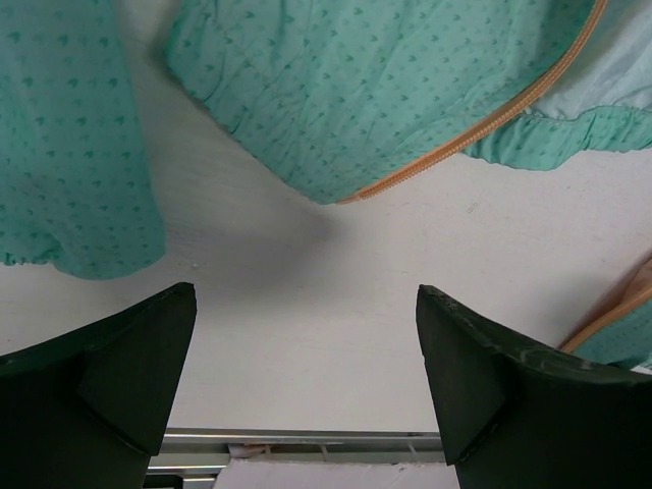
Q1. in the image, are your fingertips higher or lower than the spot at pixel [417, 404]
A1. higher

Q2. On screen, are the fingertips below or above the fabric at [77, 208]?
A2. below

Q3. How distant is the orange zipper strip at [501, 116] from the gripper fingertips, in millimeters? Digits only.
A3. 103

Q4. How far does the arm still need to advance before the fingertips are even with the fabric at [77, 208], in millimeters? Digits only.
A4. 7

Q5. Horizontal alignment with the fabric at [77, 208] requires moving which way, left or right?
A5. left

